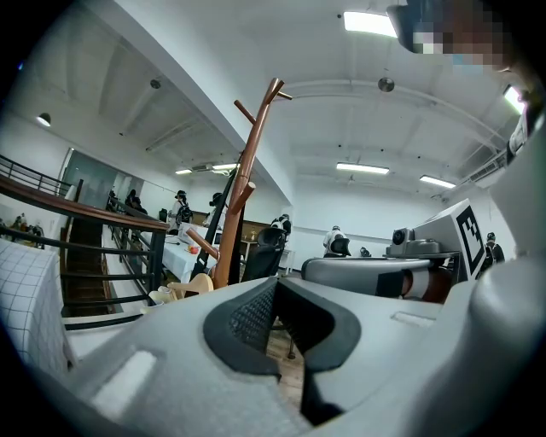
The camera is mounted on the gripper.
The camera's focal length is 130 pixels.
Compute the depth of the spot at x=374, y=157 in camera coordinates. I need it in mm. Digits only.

2664

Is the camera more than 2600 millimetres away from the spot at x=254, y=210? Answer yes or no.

yes

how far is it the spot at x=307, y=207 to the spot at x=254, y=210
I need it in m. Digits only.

1.804

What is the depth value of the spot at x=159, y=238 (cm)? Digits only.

76.8

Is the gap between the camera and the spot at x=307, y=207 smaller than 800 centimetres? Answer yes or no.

yes

